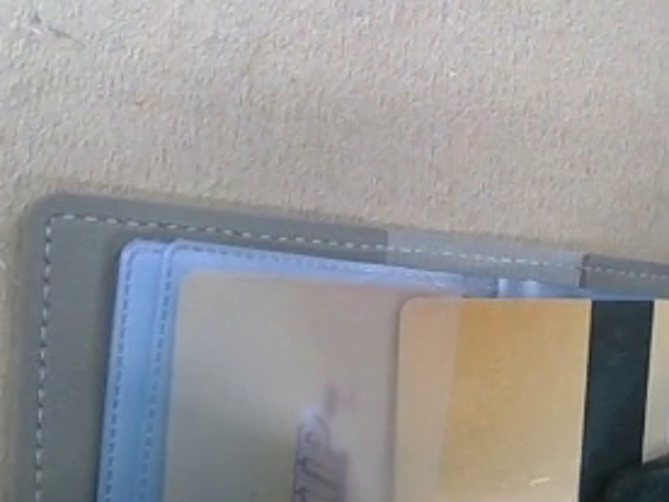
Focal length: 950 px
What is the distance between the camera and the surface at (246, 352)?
about 14.7 cm

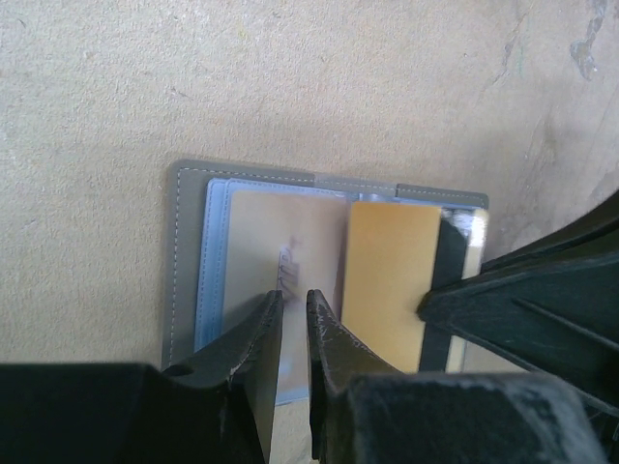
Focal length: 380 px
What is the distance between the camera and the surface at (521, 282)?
about 14.4 cm

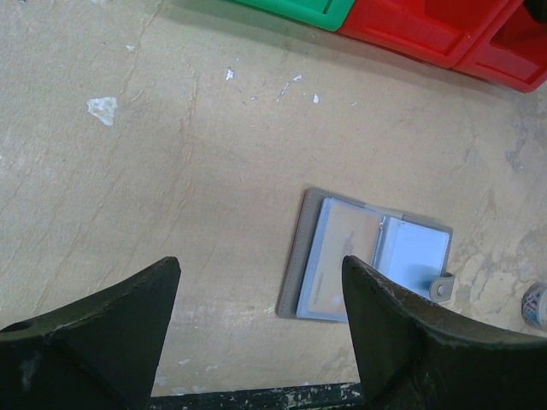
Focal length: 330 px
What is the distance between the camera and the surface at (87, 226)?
about 19.9 cm

